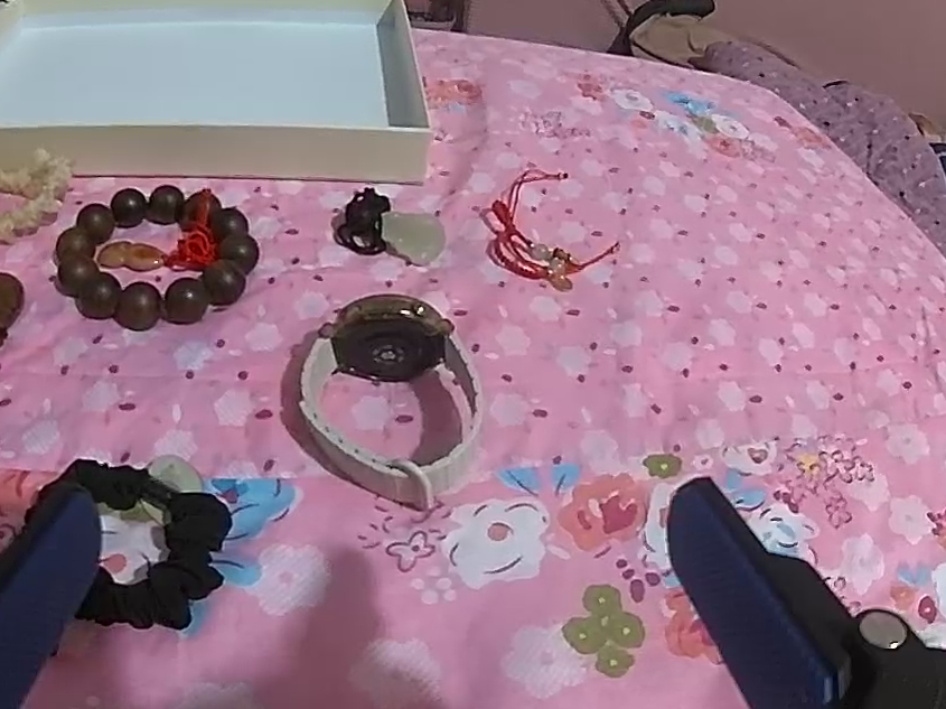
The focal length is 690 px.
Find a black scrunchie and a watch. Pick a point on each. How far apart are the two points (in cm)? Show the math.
Black scrunchie: at (164, 600), depth: about 17.4 cm
Watch: at (387, 337), depth: about 25.5 cm
Difference across the image: about 9.5 cm
Depth difference = 25.5 - 17.4 = 8.1 cm
Straight-line distance = sqrt(difference across the image^2 + depth difference^2) = sqrt(9.5^2 + 8.1^2) = 12.5 cm
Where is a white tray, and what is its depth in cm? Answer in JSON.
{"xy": [232, 80], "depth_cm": 45.4}
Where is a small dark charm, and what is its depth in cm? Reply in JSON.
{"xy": [363, 221], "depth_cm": 32.7}
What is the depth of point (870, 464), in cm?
24.0
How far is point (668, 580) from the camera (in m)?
0.202
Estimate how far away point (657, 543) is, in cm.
21.4
